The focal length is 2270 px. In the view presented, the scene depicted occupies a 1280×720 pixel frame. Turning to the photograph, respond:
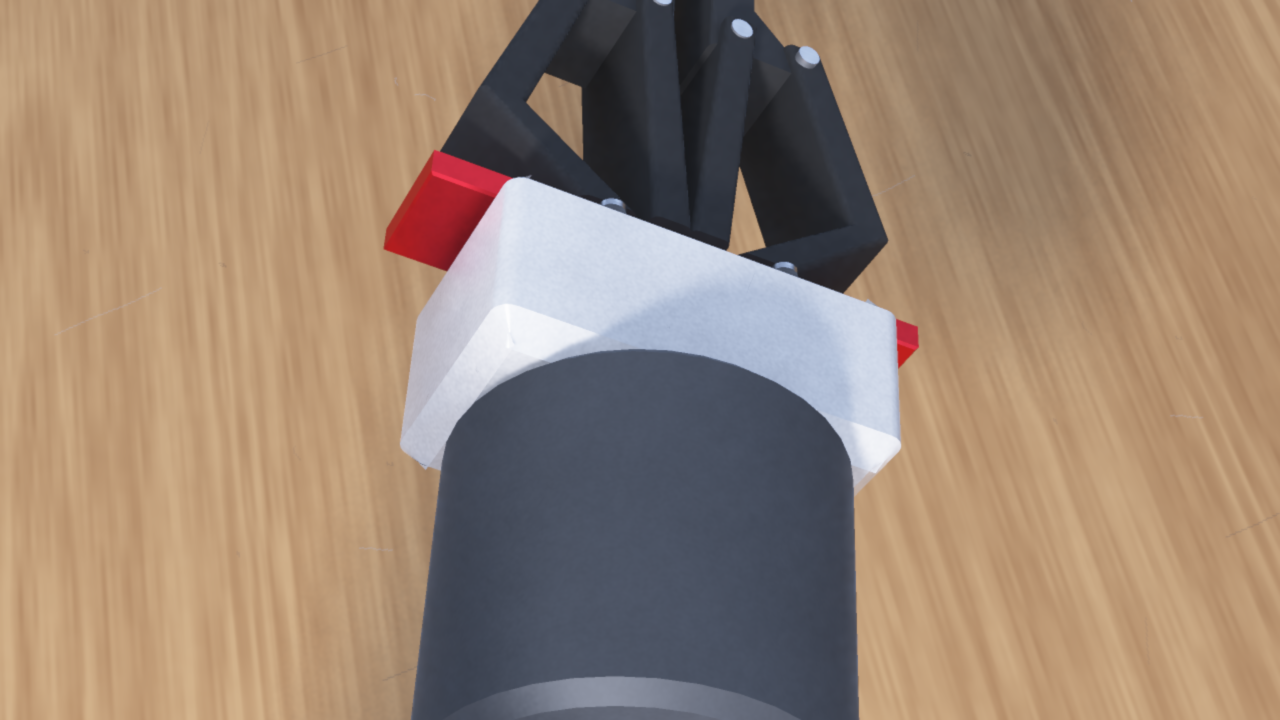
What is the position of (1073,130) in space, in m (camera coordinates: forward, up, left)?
(0.844, 0.085, -0.161)

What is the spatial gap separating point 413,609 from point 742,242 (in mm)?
187

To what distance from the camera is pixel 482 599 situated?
0.340m

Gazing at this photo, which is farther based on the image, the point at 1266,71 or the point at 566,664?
the point at 1266,71

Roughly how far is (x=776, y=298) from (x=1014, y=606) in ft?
1.150

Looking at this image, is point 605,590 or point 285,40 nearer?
point 605,590

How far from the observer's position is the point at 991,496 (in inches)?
29.29

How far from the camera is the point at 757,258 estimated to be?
1.349 ft

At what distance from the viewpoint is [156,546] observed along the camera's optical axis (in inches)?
28.91

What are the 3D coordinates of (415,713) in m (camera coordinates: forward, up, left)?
(0.345, -0.054, 0.034)

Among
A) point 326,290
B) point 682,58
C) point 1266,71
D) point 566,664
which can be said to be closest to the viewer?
point 566,664

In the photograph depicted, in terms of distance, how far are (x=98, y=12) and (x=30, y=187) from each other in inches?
3.62

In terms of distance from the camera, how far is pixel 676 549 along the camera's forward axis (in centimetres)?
33.6

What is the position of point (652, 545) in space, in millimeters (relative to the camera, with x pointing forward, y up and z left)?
(336, -27, -2)

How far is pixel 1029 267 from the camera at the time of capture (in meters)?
0.803

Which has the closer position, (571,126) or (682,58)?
(682,58)

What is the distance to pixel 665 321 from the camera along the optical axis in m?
0.377

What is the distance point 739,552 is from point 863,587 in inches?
15.38

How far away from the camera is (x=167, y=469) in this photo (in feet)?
2.469

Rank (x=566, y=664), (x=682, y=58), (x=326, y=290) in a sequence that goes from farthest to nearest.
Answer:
(x=326, y=290), (x=682, y=58), (x=566, y=664)

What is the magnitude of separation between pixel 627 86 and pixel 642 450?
0.354 feet

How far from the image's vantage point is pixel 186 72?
86.5 cm

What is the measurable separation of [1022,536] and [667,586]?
0.421m
